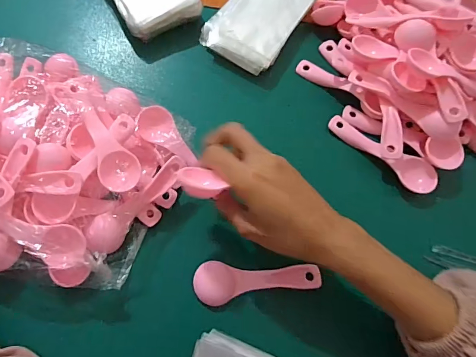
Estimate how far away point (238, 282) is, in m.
0.321
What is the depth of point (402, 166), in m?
0.365
